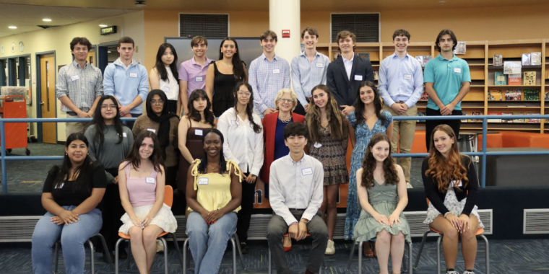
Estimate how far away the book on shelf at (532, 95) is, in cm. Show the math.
Edge pixels: (523, 94), (539, 94)
Actual size ≈ 28.5 cm
Apparent size = 539 − 523 = 16 px
Focal length ≈ 440 px
Distance = focal length × actual size ÷ apparent size = 440 × 28.5 ÷ 16 = 783.8 cm
